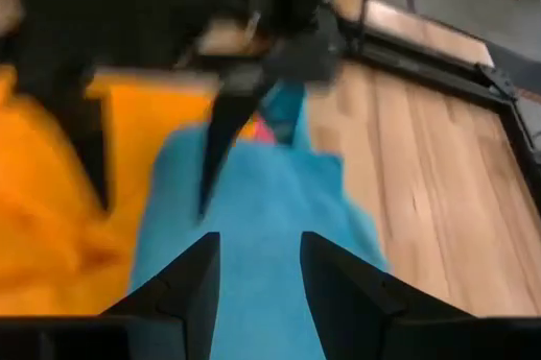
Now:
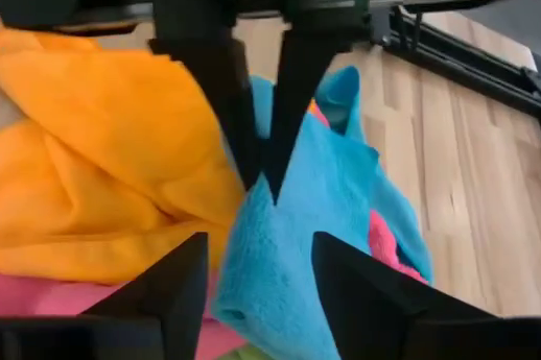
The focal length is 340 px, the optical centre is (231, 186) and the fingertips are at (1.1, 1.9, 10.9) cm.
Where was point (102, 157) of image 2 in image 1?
[22, 198]
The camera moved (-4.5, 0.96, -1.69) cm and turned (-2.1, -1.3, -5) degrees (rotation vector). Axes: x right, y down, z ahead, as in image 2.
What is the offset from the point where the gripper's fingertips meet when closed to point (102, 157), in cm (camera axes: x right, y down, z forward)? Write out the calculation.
Match in image 1: (22, 198)
Lens distortion: small
Without the rotation = (22, 198) rotated by (2.1, 1.3, 5) degrees = (33, 168)
Shift in x = 33 - 102 = -69 px
Pixels from centre = 33 - 231 = -198 px
Depth = (focal length * move right - pixels from centre * move ahead) / shift = (340 * (-4.5) - (-198) * (-1.69)) / (-69) = (-1530 - 334.62) / (-69) = -1864.62 / (-69) = 27.0 cm
Right of the camera = (x - centre x) * depth / focal length = (102 - 231) * 27.0 / 340 = -10.2 cm
Down from the camera = (y - centre y) * depth / focal length = (157 - 186) * 27.0 / 340 = -2.3 cm
From the fingertips = (right, down, depth) - fingertips = (-10.2, -2.3, 27.0) - (1.1, 1.9, 10.9) = (-11.3, -4.2, 16.1) cm
Would closing now pinch that exact spot? no
